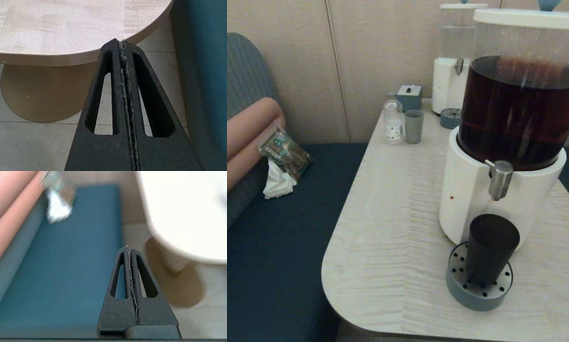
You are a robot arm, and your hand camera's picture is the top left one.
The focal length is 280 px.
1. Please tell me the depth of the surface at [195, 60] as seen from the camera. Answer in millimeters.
Approximately 719 millimeters
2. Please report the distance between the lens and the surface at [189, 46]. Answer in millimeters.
Approximately 770 millimeters
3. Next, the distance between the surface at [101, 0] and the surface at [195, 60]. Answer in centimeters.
Approximately 46.2 centimeters
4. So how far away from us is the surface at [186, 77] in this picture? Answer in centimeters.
Approximately 82.6 centimeters
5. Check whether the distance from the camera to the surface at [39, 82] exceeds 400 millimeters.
Yes
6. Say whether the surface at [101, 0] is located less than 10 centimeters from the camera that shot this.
No
